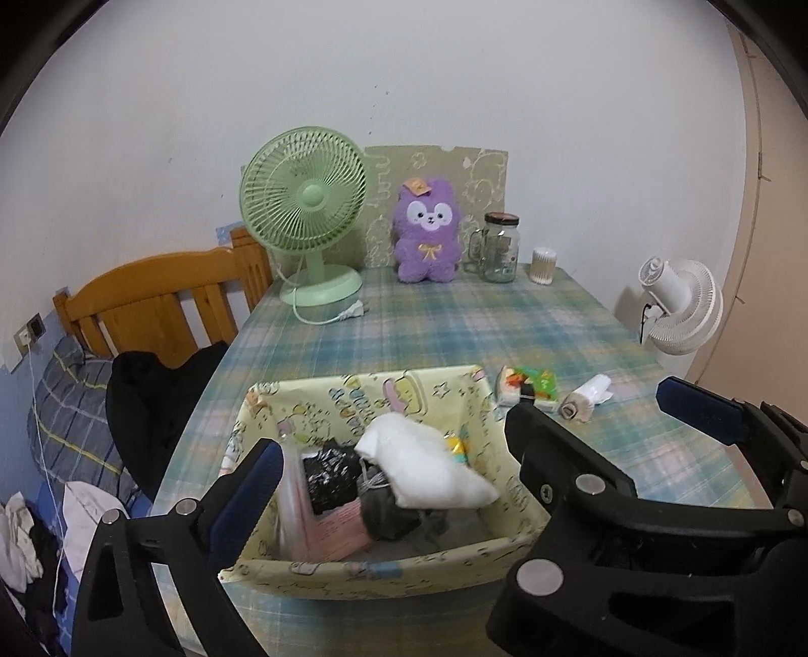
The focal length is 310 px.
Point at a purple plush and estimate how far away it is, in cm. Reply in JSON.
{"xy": [427, 249], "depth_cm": 58.6}
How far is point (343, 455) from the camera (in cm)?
24.5
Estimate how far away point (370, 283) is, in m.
0.630
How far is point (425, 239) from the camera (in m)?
0.581
